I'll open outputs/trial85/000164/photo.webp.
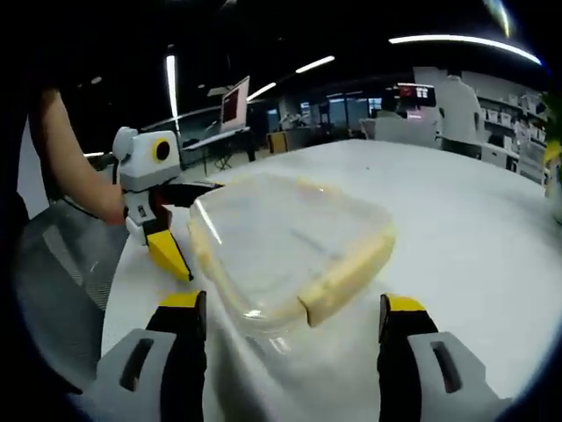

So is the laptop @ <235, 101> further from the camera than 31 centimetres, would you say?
yes

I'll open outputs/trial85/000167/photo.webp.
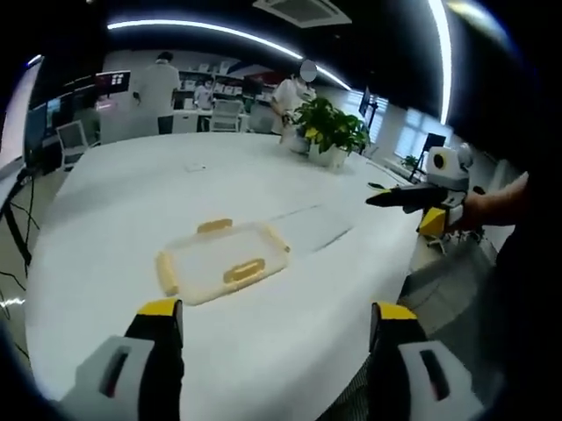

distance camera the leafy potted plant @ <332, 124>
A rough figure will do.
74 centimetres

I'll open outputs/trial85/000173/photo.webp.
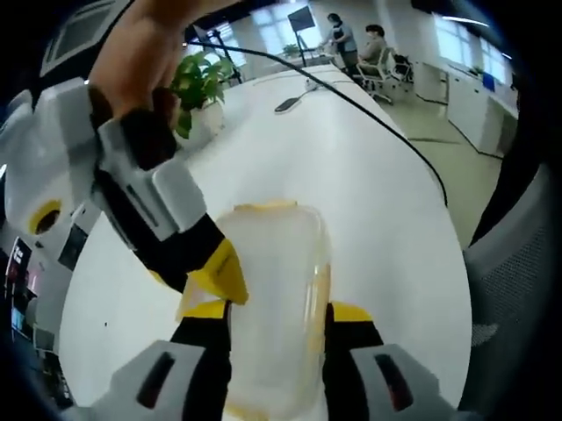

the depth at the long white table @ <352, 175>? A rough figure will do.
26 centimetres

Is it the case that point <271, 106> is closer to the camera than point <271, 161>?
no

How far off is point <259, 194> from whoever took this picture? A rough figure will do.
30 centimetres

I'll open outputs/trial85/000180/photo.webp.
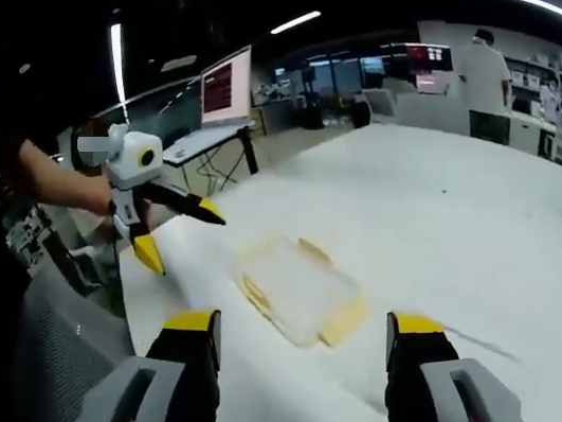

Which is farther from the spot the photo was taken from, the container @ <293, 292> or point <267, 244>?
point <267, 244>

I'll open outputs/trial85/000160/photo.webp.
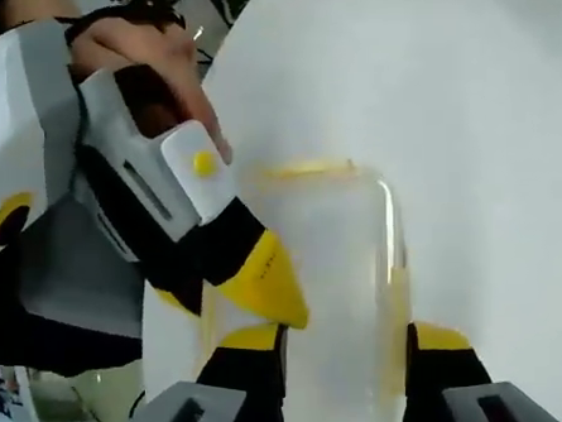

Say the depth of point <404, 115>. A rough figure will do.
21 centimetres

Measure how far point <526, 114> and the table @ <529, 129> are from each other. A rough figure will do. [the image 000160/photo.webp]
2 centimetres

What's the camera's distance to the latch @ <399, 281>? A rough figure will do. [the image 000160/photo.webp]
17 centimetres

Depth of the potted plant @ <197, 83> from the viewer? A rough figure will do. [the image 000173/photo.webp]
37 centimetres

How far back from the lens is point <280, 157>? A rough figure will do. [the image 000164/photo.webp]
74 centimetres

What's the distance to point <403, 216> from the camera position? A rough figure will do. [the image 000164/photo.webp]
23 centimetres

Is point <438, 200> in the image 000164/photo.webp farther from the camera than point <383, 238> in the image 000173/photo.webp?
yes

